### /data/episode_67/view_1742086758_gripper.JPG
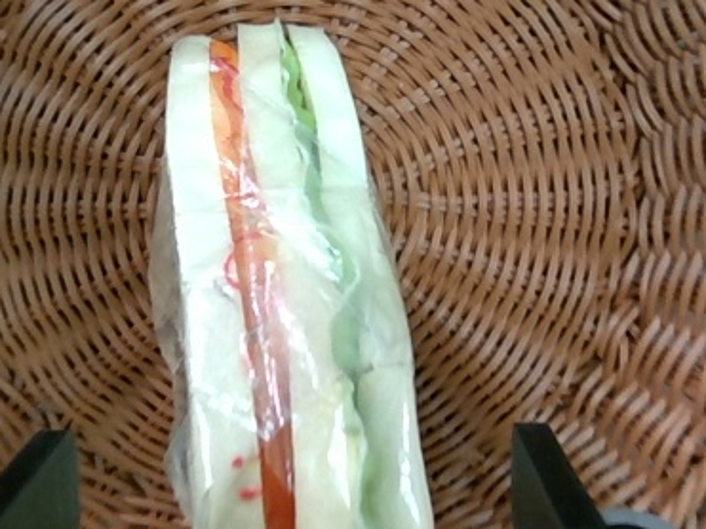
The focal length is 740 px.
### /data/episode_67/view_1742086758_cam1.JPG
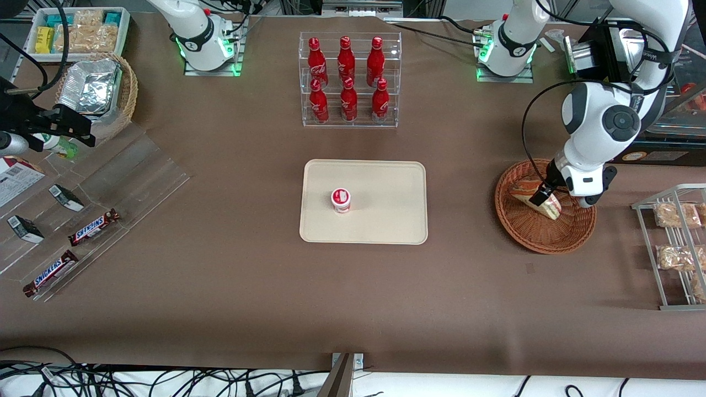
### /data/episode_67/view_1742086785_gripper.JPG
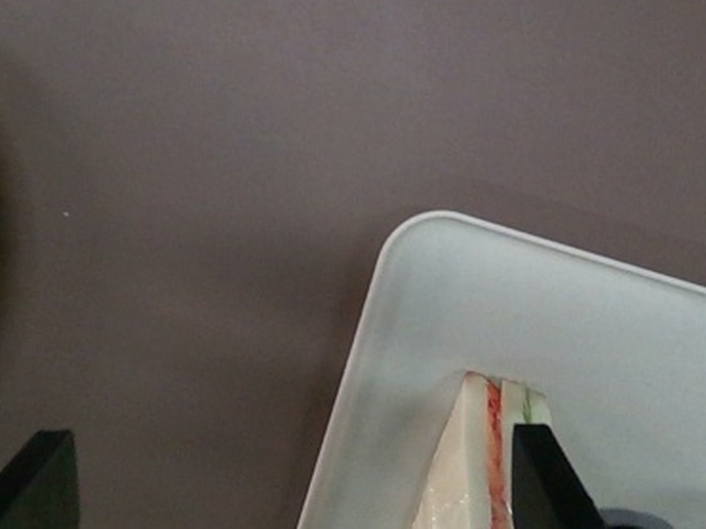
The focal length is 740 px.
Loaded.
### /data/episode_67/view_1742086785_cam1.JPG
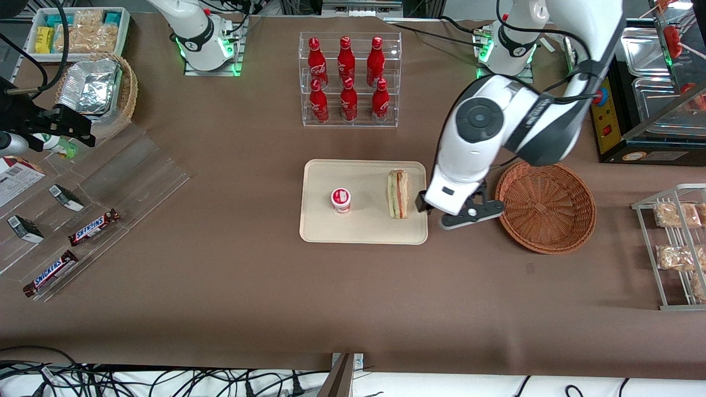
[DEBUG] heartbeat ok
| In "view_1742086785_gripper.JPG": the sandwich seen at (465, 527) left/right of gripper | right |
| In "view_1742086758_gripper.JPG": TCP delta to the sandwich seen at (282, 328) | 1 millimeter to the left / 20 millimeters up / 5 millimeters back |
